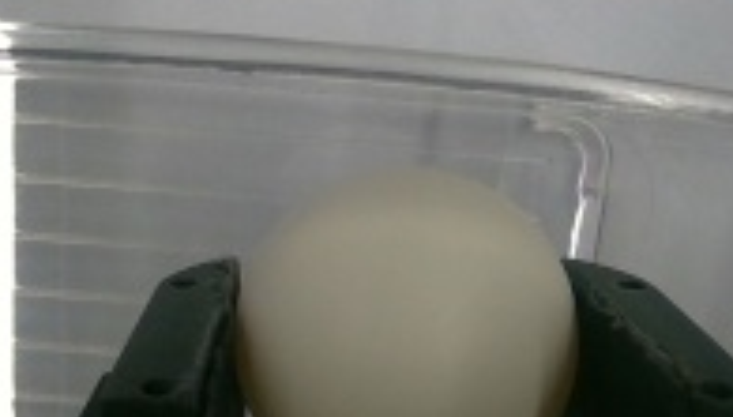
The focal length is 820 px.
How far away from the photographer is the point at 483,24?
14.9 centimetres

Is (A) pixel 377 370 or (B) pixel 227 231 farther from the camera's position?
(B) pixel 227 231

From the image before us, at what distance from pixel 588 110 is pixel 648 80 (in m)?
0.012

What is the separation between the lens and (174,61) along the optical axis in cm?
14.6

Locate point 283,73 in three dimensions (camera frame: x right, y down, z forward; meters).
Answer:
(-0.015, -0.024, 0.148)

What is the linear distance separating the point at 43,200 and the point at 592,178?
0.331 feet

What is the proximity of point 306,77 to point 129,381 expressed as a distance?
8.6cm

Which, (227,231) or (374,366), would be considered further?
(227,231)

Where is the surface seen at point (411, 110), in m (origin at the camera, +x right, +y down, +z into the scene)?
(0.008, -0.017, 0.150)

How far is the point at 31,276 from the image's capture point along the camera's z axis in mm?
150

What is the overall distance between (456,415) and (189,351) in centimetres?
2.6

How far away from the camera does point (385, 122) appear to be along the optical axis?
150mm

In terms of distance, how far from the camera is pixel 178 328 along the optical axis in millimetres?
83

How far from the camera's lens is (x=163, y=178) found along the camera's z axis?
148 millimetres

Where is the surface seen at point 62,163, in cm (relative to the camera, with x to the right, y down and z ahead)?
(-5.5, -0.8, 14.6)

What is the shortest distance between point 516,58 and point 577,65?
1.1cm

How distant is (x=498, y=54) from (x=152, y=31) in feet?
0.202

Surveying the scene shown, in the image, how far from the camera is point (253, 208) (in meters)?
0.150

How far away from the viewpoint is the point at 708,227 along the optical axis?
0.158 m

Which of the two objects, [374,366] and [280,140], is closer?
[374,366]

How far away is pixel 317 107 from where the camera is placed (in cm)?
14.8
